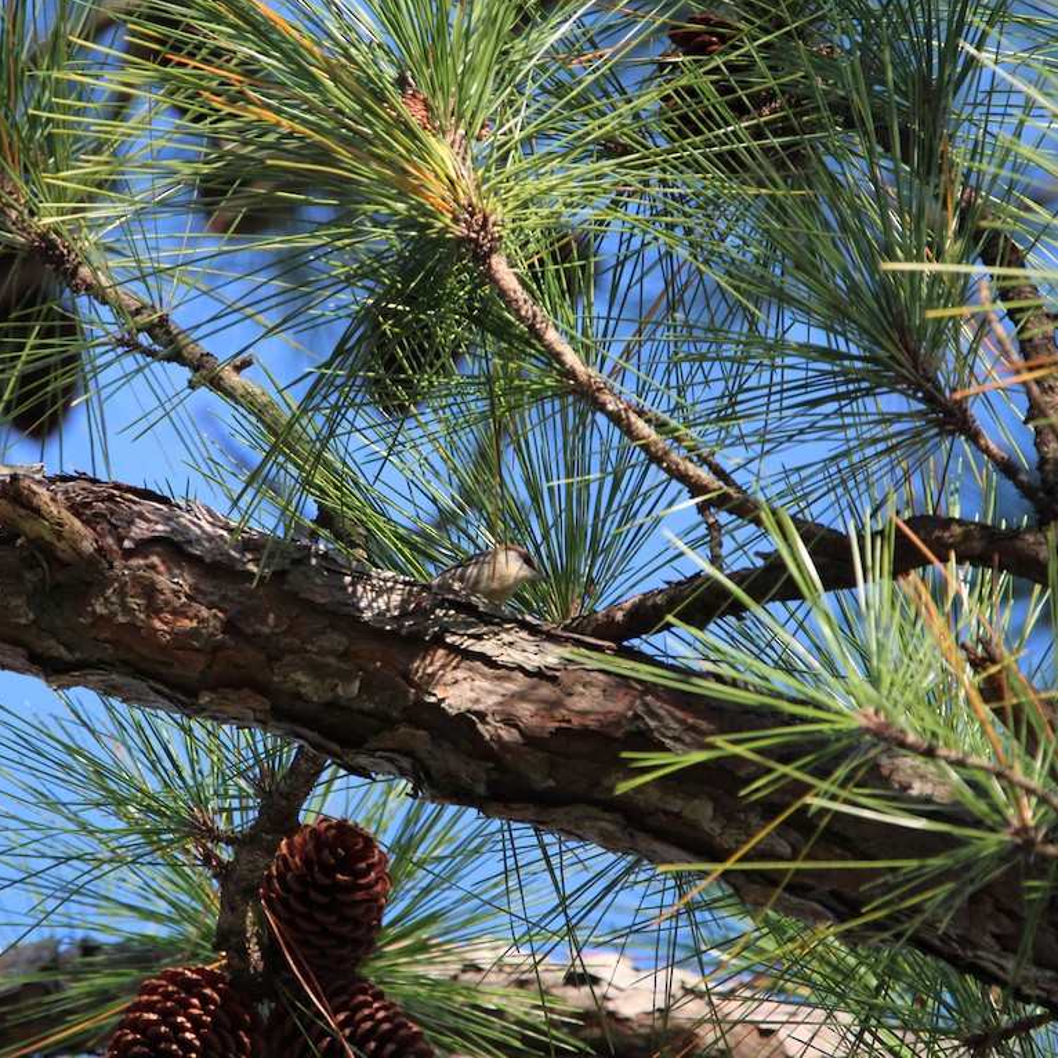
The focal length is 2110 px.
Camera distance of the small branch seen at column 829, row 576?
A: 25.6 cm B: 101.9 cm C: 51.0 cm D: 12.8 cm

B

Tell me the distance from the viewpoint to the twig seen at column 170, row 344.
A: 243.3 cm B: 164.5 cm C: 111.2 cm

C

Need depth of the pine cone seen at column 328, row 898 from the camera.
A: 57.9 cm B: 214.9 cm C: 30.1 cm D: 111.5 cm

D

